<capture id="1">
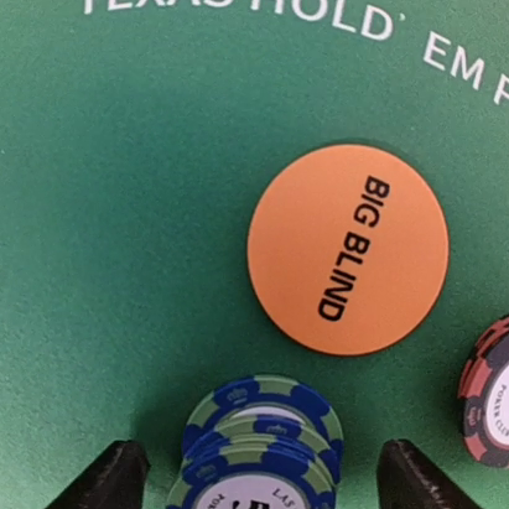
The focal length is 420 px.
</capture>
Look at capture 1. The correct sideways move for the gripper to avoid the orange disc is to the left.
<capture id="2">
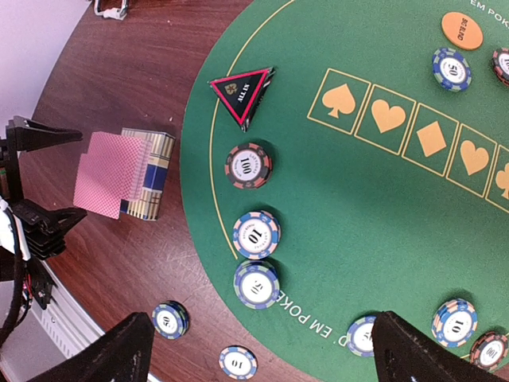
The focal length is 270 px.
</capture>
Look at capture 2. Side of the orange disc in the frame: right.
